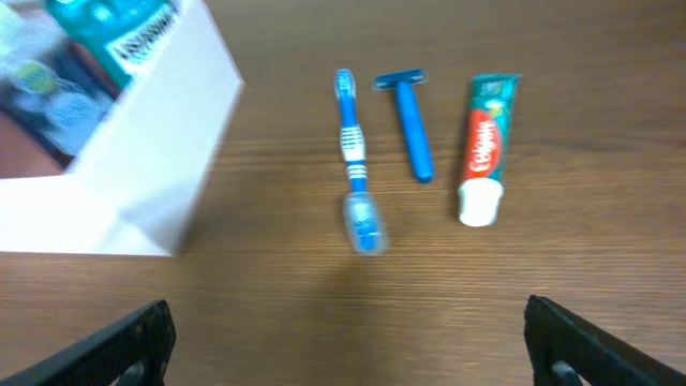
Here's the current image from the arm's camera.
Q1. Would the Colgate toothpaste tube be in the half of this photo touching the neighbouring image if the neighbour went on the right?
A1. yes

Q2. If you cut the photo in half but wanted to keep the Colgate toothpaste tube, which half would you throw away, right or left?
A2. left

